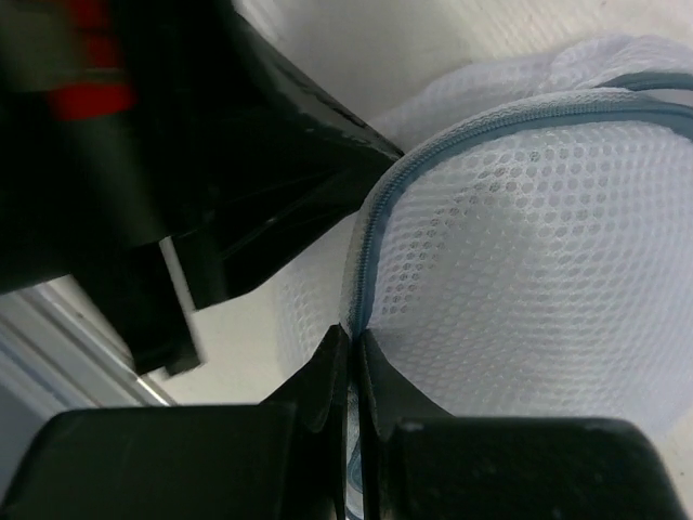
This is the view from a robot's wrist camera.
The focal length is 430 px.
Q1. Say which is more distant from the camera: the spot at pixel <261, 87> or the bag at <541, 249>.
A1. The bag at <541, 249>

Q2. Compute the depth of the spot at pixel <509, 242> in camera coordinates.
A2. 0.130 metres

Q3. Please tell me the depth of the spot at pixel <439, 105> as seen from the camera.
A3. 0.152 metres

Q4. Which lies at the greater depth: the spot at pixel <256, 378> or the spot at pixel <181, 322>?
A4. The spot at pixel <256, 378>

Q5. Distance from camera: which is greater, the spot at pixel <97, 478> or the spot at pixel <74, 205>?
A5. The spot at pixel <74, 205>

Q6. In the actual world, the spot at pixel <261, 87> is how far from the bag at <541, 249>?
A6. 0.094 metres

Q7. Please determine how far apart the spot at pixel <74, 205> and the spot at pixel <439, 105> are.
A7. 0.124 metres

